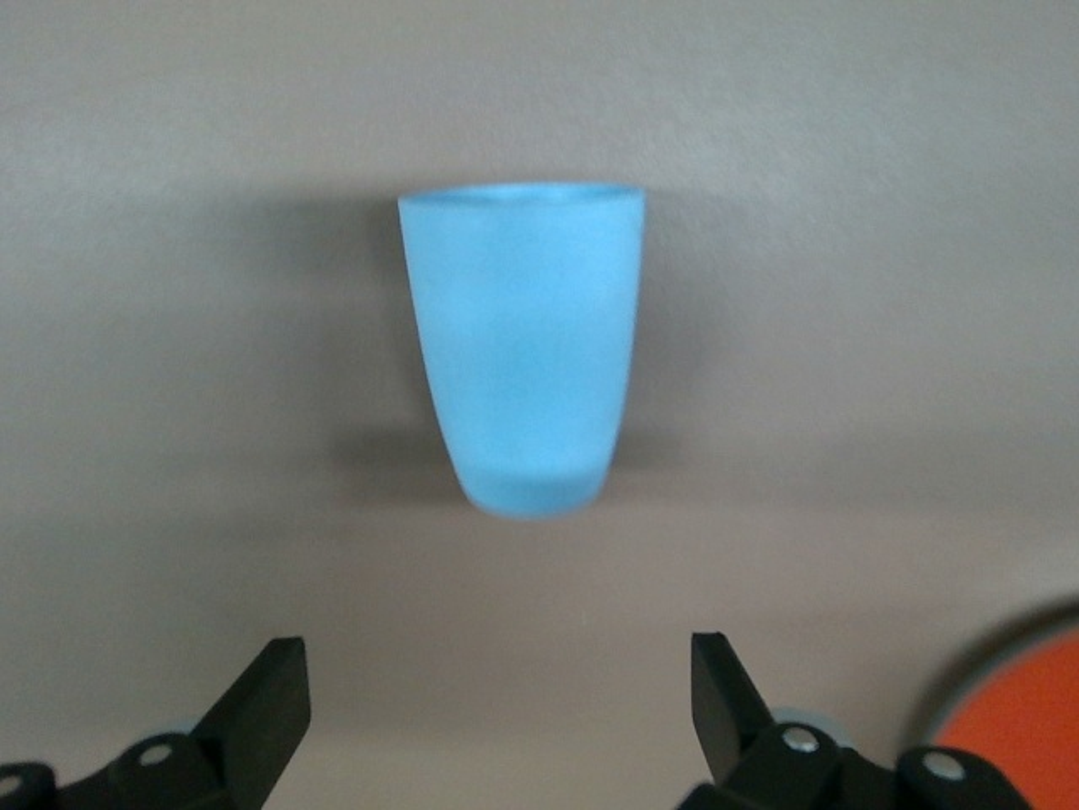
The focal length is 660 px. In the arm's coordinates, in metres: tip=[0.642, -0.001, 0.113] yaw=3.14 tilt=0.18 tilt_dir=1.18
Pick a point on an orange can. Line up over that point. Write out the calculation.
Orange can: at (1010, 711)
Where the gripper would land: (524, 520)
Offset right in the picture ≈ 0.192 m
Offset up in the picture ≈ -0.090 m
Picture right, in the arm's axes = (cos(yaw), sin(yaw)) = (cos(3.14), sin(3.14)) = (-1.000, 0.002)
Picture up, in the arm's axes = (-sin(yaw), cos(yaw)) = (-0.002, -1.000)
Move = offset right × picture right + offset up × picture up = 0.192 × (-1.000, 0.002) + (-0.090) × (-0.002, -1.000) = (-0.192, 0.090) m
New position = tip + move = (0.642, -0.001) + (-0.192, 0.090) = (0.450, 0.089) m
Length of the move = √((-0.192)² + 0.090²) = 0.212 m
Lined up already (within 0.02 m)? 0.212 ≥ 0.02, so no
